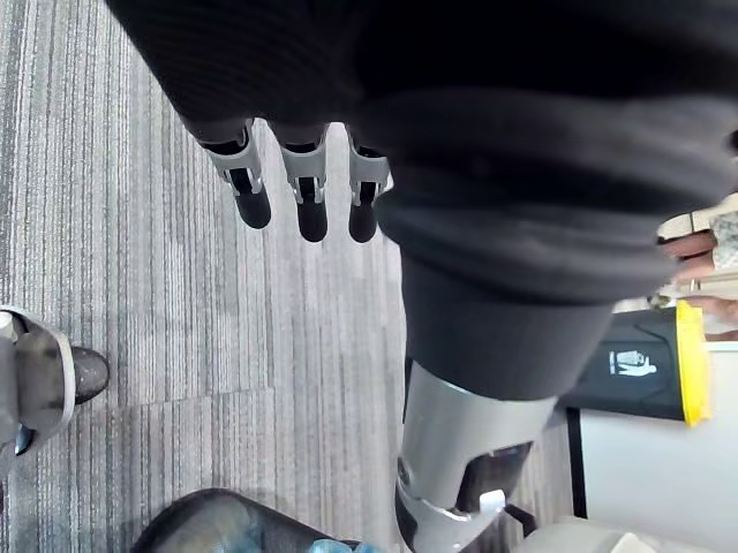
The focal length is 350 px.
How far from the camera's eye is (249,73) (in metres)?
0.066

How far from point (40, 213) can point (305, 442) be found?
45.2 cm

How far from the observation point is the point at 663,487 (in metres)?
1.300

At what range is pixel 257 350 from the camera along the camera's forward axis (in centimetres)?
52.0

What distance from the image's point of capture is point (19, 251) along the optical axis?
357 millimetres

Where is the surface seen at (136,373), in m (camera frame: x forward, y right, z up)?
(0.419, -0.290, -0.104)

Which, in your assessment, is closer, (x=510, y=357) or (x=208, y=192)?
(x=510, y=357)

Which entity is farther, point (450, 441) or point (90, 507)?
point (90, 507)

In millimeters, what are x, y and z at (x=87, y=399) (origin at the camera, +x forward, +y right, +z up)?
(377, -315, -121)

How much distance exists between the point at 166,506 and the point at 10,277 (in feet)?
1.012

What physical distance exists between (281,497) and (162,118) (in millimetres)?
560

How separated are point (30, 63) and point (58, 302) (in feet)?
0.879

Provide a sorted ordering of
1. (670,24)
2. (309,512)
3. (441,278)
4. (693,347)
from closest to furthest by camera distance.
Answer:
1. (670,24)
2. (441,278)
3. (309,512)
4. (693,347)

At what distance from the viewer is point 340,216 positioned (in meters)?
0.647

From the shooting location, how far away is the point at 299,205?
16.3 cm

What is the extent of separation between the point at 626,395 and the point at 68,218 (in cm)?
145.0

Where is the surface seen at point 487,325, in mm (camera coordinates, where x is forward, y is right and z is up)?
(62, 20, -7)

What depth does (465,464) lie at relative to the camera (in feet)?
0.259

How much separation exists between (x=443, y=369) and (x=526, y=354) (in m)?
0.016

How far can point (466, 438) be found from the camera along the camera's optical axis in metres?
0.075

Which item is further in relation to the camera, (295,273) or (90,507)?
(295,273)

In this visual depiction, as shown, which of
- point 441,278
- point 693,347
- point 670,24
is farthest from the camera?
point 693,347

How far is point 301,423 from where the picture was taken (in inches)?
21.96
